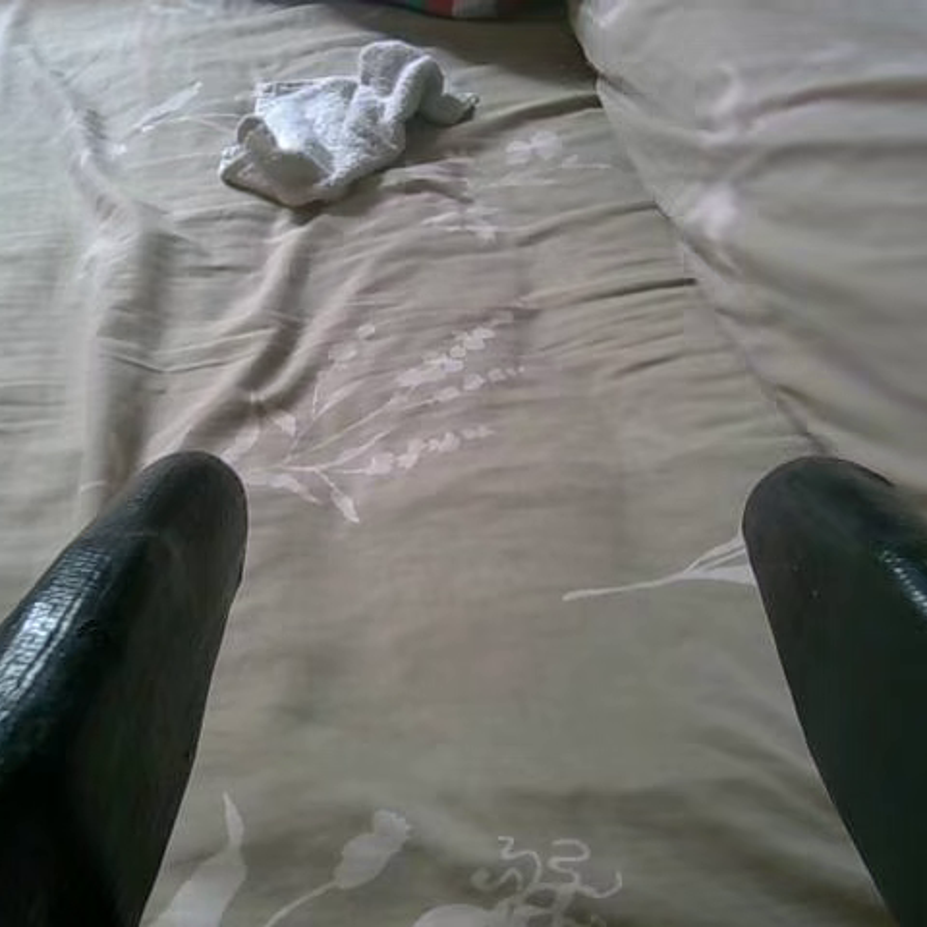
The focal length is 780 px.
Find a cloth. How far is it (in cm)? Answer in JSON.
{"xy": [323, 134], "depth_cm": 57.4}
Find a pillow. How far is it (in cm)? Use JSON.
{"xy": [846, 159], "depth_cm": 33.7}
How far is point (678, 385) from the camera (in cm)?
41.3
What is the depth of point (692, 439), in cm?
38.6
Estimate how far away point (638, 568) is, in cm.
33.9
